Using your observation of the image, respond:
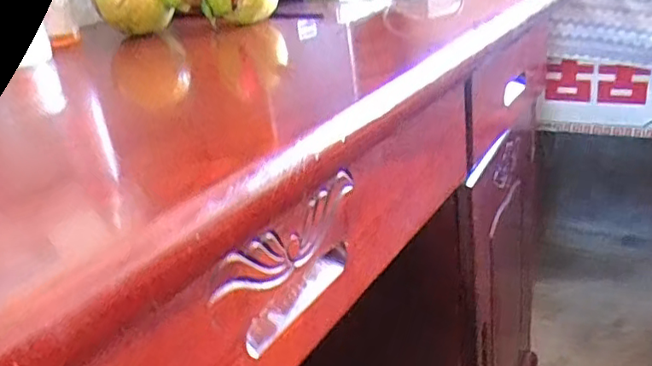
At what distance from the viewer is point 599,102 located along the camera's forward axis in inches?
40.39

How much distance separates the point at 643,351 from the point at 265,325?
3.443 ft

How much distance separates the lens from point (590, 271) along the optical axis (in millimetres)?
1358

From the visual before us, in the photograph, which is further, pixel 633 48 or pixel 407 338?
pixel 633 48

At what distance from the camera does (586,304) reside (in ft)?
4.132

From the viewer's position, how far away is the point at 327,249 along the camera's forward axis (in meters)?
0.377

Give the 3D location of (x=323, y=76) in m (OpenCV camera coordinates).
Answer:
(-0.003, -0.155, 0.894)

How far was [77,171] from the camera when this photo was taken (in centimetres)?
67.5

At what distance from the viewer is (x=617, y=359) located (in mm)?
1111

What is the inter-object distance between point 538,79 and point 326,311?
0.806 meters

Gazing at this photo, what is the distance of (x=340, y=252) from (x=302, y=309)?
4.7 cm

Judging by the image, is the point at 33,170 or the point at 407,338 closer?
the point at 33,170

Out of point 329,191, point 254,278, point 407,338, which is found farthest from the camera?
point 407,338

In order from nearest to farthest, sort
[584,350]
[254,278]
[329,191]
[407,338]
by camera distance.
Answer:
[254,278] < [329,191] < [407,338] < [584,350]

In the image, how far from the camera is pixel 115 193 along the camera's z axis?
689 mm

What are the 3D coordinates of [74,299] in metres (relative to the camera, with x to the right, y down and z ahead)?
(-0.291, 0.136, 0.741)

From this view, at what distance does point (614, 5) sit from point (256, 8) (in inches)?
22.78

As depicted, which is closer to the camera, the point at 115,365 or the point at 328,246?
the point at 115,365

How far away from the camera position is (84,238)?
0.713 m

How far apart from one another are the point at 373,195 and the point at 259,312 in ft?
0.402

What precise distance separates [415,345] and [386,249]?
1.267ft

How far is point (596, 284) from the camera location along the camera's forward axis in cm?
131.6

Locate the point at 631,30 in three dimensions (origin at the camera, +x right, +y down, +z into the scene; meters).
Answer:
(0.468, -0.234, 0.906)
